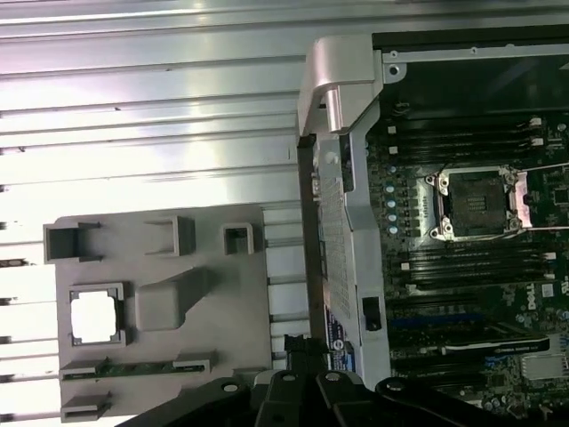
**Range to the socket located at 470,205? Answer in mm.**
Estimated at 361mm.

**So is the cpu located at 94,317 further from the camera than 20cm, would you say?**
yes

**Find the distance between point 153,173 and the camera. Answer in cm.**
Maybe 37.5cm.

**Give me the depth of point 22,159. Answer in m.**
That's 0.372m.

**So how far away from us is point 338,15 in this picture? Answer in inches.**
Close to 15.2in.

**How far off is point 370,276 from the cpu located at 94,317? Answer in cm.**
Approximately 28.5cm.

